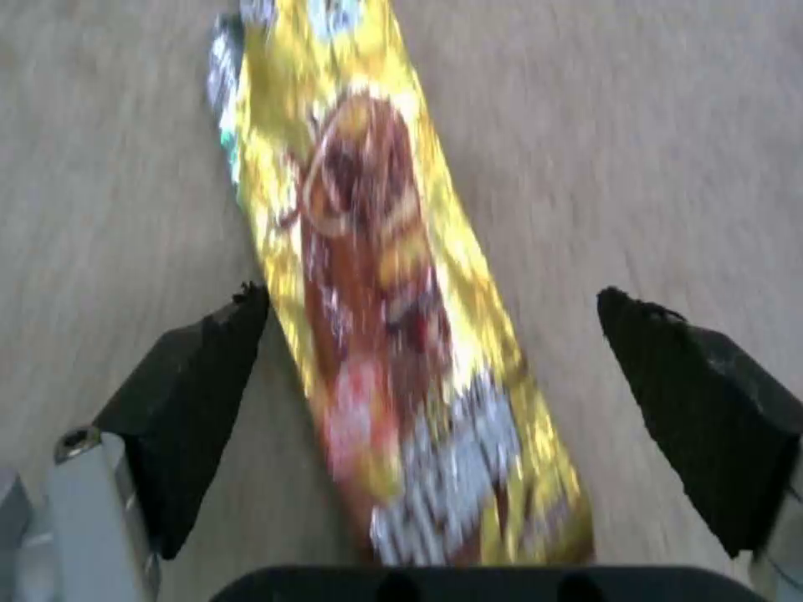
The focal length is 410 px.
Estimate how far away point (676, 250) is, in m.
0.19
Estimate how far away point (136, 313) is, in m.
0.11
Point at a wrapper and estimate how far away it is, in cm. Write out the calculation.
Position in the image: (386, 334)
Opposite edges: (283, 333), (483, 253)
Size in pixels = √((483 − 283)² + (333 − 253)²) = 215 px
True size ≈ 6.5 cm
Depth = focal length × true size / size in pixels = 410 × 6.5 / 215 = 12.4 cm
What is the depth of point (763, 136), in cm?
24.9
